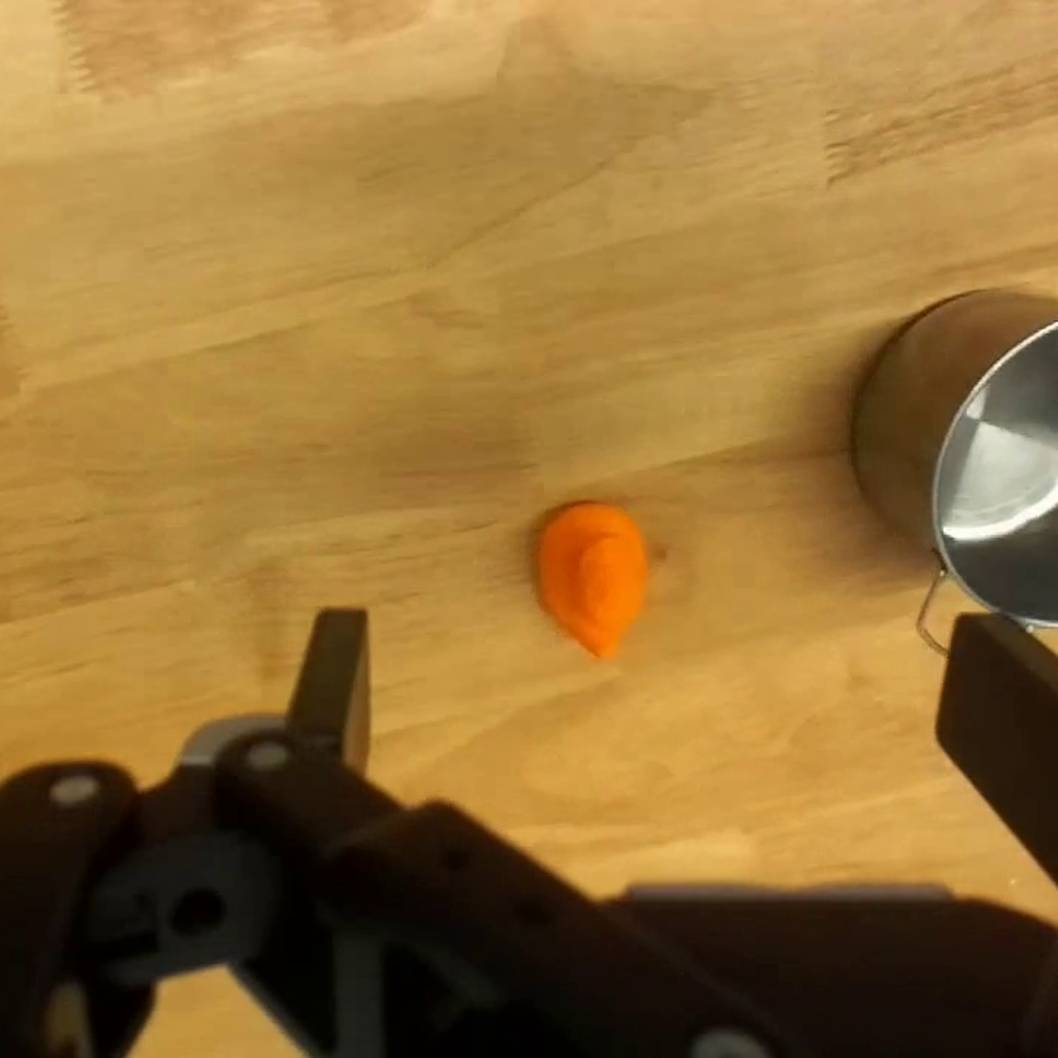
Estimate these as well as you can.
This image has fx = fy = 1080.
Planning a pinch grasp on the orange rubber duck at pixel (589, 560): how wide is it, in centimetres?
3.7 centimetres

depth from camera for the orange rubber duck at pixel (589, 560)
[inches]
14.0 inches

